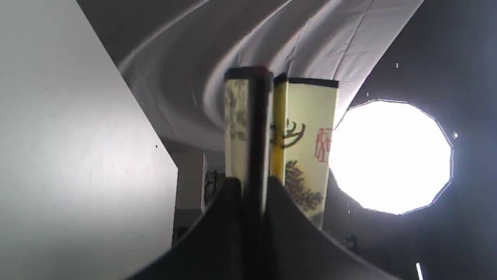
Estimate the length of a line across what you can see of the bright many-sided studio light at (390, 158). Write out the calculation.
Real size ≈ 90.6 cm
Endpoints: (385, 212), (397, 102)
Apparent size = √((397 - 385)² + (212 - 102)²) = 111 px
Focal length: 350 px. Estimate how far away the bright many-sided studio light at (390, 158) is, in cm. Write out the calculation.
Distance = focal length × real size / apparent size = 350 × 90.6 / 111 = 285.7 cm
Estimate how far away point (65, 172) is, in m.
0.338
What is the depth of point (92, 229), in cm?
39.5
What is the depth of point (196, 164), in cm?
249.3
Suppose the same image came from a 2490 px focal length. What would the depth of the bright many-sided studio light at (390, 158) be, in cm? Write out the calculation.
Distance = focal length × real size / apparent size = 2490 × 90.6 / 111 = 2032.4 cm
